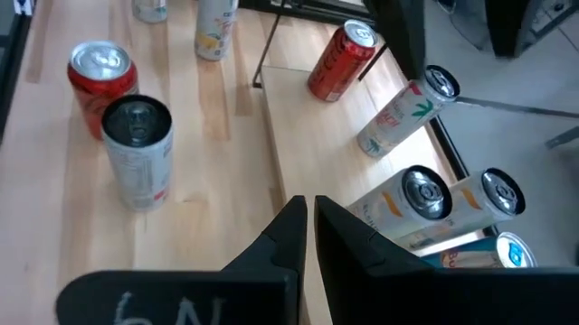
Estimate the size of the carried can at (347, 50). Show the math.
Real size ≈ 12.8 cm
Opposite edges: (314, 95), (367, 25)
Size in the image = sqrt((367 - 314)^2 + (95 - 25)^2) = 88 px
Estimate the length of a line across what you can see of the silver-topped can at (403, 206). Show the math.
Real size ≈ 5.2 cm
Opposite edges: (386, 181), (419, 230)
Size in the image = sqrt((419 - 386)^2 + (230 - 181)^2) = 59 px
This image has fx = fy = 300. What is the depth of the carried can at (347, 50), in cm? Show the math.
Distance = focal length * real size / size in the image = 300 * 12.8 / 88 = 43.6 cm
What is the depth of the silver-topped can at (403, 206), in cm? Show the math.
Distance = focal length * real size / size in the image = 300 * 5.2 / 59 = 26.4 cm
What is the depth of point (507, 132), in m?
2.323
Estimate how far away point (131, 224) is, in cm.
34.9
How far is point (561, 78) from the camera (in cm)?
319.2
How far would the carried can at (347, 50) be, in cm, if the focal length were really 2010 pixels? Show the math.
Distance = focal length * real size / size in the image = 2010 * 12.8 / 88 = 292.4 cm
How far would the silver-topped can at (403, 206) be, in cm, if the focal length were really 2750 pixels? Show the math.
Distance = focal length * real size / size in the image = 2750 * 5.2 / 59 = 242.4 cm
